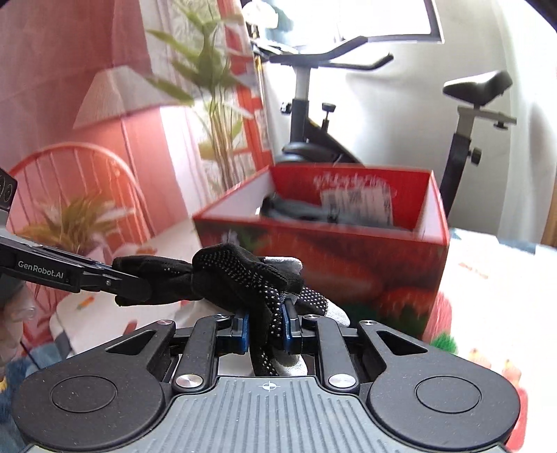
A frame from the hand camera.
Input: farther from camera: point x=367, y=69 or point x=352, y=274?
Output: point x=367, y=69
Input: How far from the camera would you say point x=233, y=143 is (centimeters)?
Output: 80 centimeters
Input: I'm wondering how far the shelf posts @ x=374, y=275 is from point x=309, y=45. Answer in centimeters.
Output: I don't see any shelf posts in this image.
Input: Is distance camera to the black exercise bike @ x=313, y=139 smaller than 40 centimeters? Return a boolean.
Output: false
